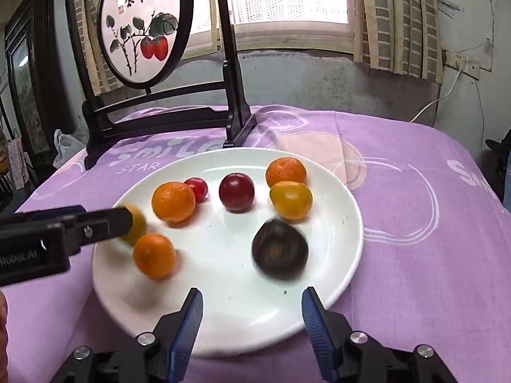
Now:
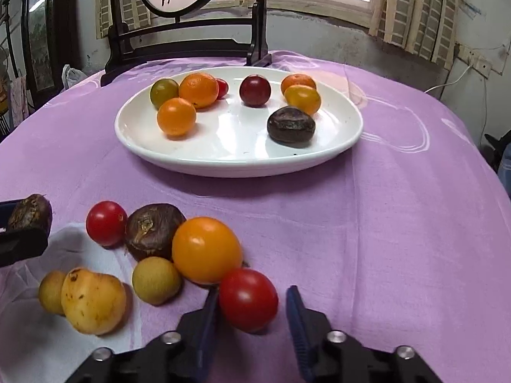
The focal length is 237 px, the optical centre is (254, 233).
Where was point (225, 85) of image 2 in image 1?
[203, 184]
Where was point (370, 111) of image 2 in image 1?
[370, 185]
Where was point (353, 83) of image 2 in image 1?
[347, 143]
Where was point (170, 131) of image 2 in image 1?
[149, 274]
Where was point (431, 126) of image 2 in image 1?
[438, 183]
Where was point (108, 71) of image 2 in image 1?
[90, 152]
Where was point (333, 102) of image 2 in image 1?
[327, 191]
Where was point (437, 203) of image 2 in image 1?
[445, 311]
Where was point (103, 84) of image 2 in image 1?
[87, 166]
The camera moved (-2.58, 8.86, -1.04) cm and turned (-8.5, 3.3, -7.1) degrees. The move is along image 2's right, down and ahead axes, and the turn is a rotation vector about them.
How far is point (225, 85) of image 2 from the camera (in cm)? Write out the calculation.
Match in image 1: (203, 184)
Lens distortion: too large to triangulate
Estimated depth ≈ 25.2 cm
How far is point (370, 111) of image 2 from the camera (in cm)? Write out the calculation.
Match in image 1: (370, 185)
Lens distortion: too large to triangulate
Estimated depth ≈ 25.6 cm
